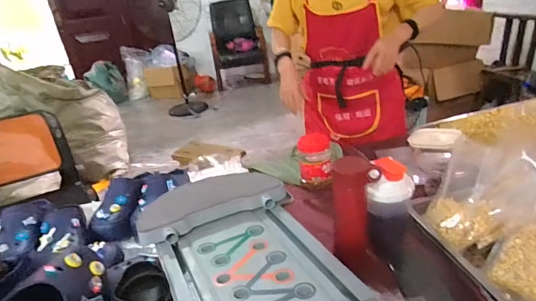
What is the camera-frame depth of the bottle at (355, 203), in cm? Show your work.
Edges: (355, 156), (355, 261)
Physical size across the line of sight ≈ 20.5 cm
Size in pixels = 261 - 156 = 105 px
Focal length ≈ 380 px
Distance = focal length · physical size / size in pixels = 380 · 20.5 / 105 = 74.2 cm
